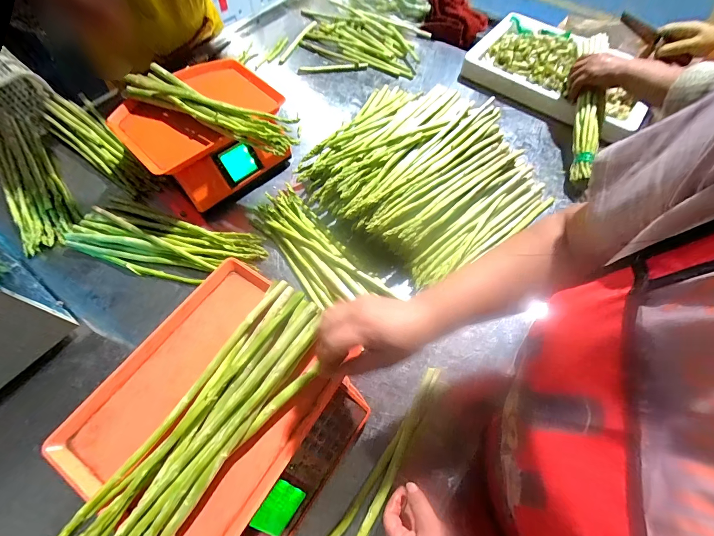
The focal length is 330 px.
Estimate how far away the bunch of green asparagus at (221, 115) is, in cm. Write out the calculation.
Opposite edges: (126, 75), (299, 141)
Physical size ~ 34.2 cm
Size in the image = sqrt((299 - 126)**2 + (141 - 75)**2) = 185 px
Depth = focal length * physical size / size in the image = 330 * 34.2 / 185 = 61.0 cm
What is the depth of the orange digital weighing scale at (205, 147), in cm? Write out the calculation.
Opposite edges: (174, 72), (268, 176)
Physical size ~ 28.8 cm
Size in the image = sqrt((268 - 174)**2 + (176 - 72)**2) = 140 px
Depth = focal length * physical size / size in the image = 330 * 28.8 / 140 = 67.9 cm
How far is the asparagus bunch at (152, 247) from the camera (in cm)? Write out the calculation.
Opposite edges: (85, 213), (261, 259)
Physical size ~ 33.7 cm
Size in the image = sqrt((261 - 85)**2 + (259 - 213)**2) = 182 px
Depth = focal length * physical size / size in the image = 330 * 33.7 / 182 = 61.1 cm
